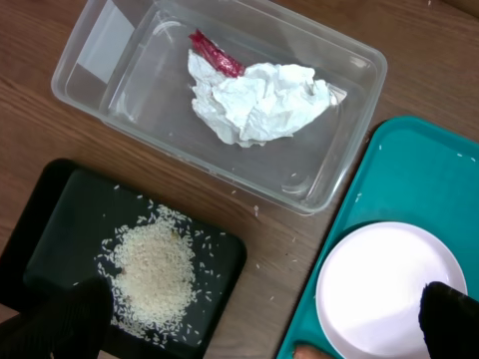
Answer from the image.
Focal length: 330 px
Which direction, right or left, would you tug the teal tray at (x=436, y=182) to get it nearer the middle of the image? Left
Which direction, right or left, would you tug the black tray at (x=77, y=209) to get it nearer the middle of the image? Right
